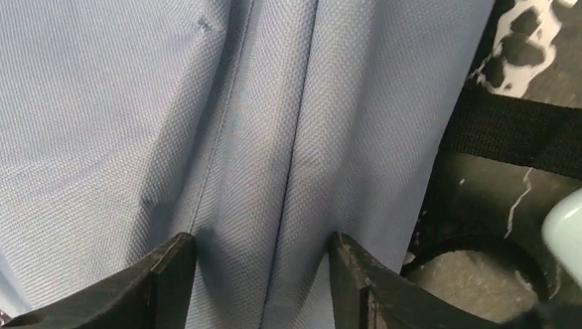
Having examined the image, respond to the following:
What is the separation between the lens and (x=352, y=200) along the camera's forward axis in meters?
0.14

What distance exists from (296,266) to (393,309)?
62mm

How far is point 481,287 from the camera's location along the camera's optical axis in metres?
0.18

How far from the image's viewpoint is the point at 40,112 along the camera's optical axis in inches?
6.86

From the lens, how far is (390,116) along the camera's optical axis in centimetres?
13.5

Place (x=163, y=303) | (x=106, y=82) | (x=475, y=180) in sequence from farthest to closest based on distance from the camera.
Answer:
(x=475, y=180)
(x=106, y=82)
(x=163, y=303)

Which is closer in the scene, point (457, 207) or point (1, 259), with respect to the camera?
point (457, 207)

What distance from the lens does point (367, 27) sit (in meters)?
0.12

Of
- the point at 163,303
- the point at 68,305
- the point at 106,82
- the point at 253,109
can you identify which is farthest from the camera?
the point at 106,82

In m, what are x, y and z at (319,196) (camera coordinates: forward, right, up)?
(0.129, 0.008, -0.010)

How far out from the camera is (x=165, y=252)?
0.12m

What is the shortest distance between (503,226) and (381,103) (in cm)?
8.7

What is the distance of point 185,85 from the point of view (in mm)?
137

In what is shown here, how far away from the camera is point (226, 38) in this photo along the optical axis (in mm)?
135

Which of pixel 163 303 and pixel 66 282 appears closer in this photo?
pixel 163 303

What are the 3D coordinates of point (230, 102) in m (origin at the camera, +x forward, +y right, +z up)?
(0.136, -0.019, 0.019)

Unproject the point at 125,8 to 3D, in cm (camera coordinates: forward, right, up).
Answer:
(15.1, -5.7, 5.4)

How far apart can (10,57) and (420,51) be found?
0.16 metres

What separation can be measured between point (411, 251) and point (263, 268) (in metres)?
0.09

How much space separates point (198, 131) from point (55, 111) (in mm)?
69

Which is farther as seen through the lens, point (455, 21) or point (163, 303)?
point (455, 21)

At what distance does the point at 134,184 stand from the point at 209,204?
30 mm

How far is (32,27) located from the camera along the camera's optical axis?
17.5 cm
